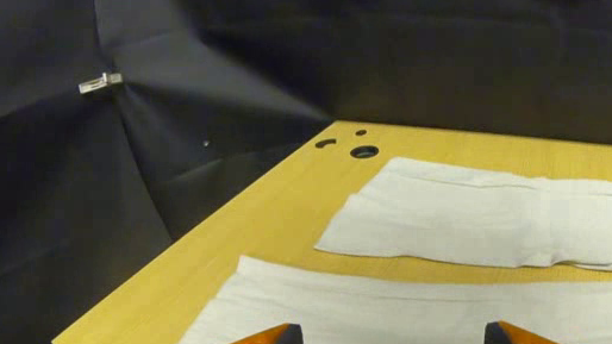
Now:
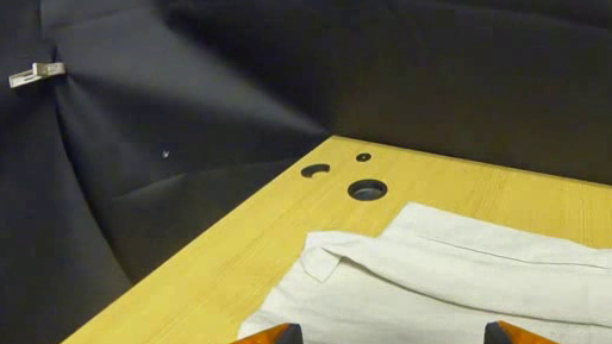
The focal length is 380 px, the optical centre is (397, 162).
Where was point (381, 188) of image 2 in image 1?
[374, 150]
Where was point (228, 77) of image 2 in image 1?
[255, 80]
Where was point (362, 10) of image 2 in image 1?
[351, 25]
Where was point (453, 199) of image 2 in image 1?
[426, 153]
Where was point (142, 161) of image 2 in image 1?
[187, 149]
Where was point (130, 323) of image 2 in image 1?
[198, 244]
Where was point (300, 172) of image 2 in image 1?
[313, 145]
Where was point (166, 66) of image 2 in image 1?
[205, 73]
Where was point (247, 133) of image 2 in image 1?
[271, 123]
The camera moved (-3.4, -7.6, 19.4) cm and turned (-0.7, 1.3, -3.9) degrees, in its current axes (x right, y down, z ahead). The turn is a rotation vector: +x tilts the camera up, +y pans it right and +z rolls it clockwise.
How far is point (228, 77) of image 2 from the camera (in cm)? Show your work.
Same point in image 1: (255, 80)
Lens distortion: too large to triangulate
Depth by eye ~ 56.7 cm
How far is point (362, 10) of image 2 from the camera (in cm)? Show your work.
Same point in image 1: (351, 25)
Lens distortion: too large to triangulate
Depth by eye ~ 41.7 cm
